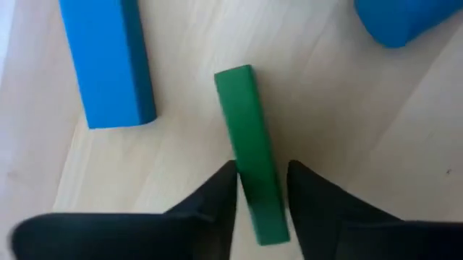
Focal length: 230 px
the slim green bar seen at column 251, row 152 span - 7.7 cm
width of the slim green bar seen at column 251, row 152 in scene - 1.5 cm
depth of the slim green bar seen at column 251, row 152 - 9.5 cm
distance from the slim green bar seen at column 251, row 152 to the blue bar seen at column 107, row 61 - 7.2 cm
